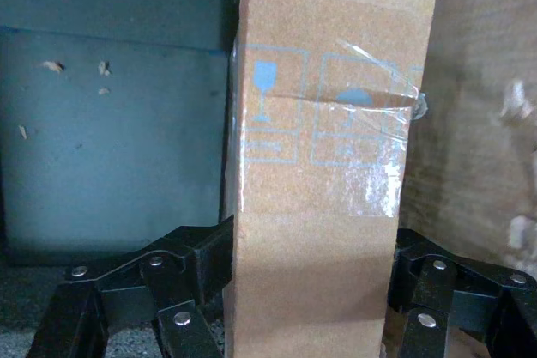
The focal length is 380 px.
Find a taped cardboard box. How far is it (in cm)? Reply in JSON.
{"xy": [333, 42], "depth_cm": 11.0}
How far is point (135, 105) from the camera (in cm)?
30.0
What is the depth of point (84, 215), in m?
0.315
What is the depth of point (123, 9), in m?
0.270
